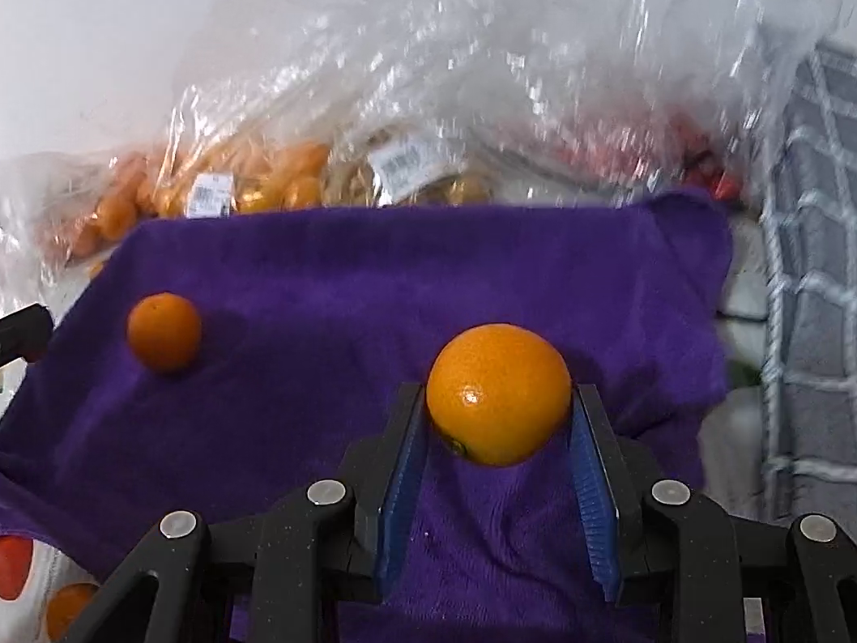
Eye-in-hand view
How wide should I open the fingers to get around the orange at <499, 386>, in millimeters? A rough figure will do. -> about 32 mm
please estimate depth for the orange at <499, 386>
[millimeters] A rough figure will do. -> about 106 mm
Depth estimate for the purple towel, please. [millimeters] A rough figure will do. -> about 251 mm
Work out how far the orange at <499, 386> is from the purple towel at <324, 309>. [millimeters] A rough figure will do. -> about 171 mm
